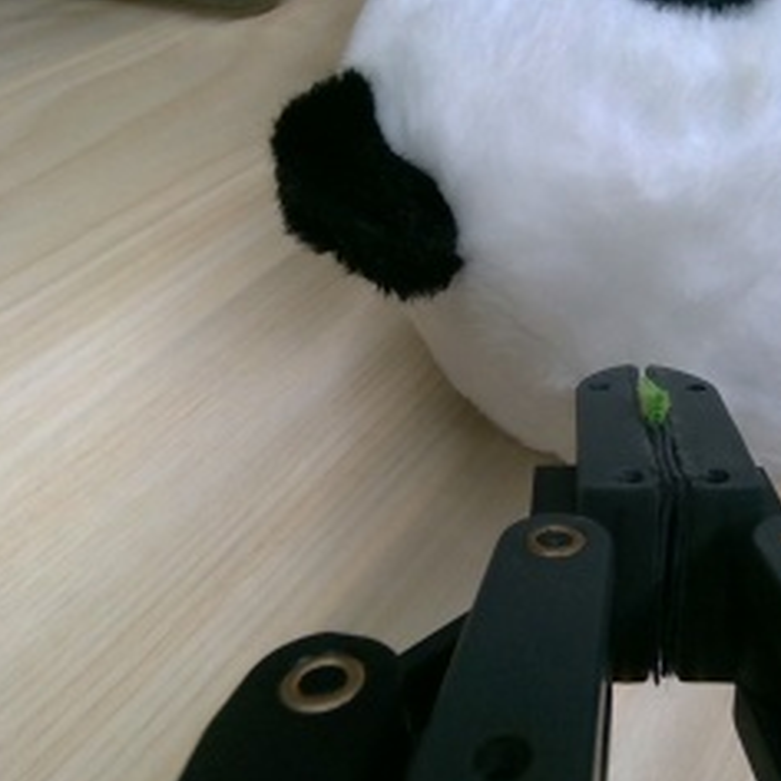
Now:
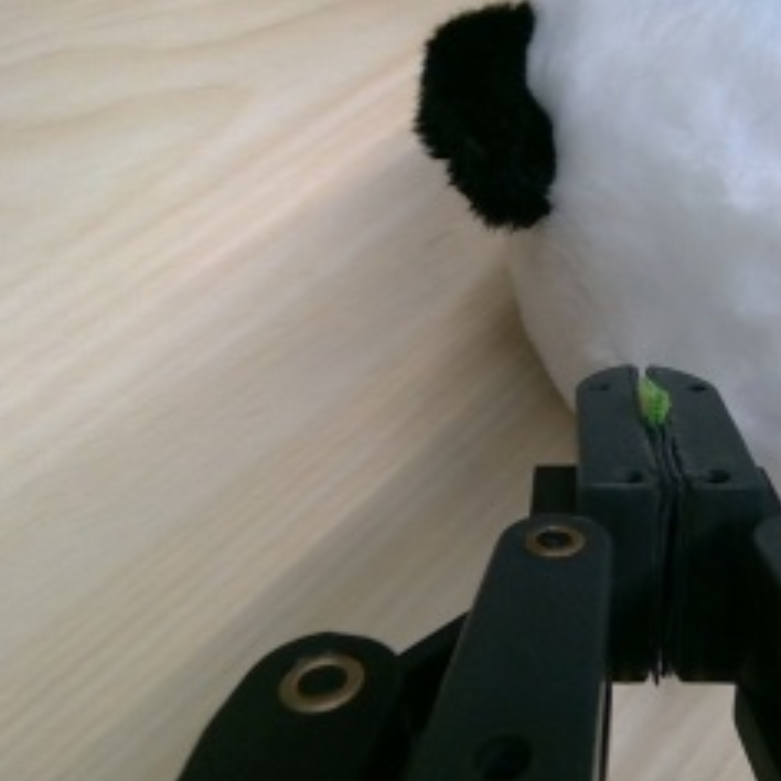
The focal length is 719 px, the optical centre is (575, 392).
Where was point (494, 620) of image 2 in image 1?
on the gripper
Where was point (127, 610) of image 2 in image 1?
out of view
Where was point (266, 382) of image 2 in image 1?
out of view
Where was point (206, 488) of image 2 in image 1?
out of view
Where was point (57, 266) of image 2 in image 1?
out of view
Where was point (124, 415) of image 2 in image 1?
out of view
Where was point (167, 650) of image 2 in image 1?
out of view
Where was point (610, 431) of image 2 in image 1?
on the gripper
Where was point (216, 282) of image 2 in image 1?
out of view
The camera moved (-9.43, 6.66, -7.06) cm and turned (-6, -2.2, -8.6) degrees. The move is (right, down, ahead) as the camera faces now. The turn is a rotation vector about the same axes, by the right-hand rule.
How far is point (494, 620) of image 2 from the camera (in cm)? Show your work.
Same point in image 1: it moves with the camera, so can't triangulate
Estimated depth ≈ 6.0 cm
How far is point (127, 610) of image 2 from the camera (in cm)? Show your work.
Same point in image 1: out of view, so can't triangulate
Estimated depth ≈ 12.3 cm
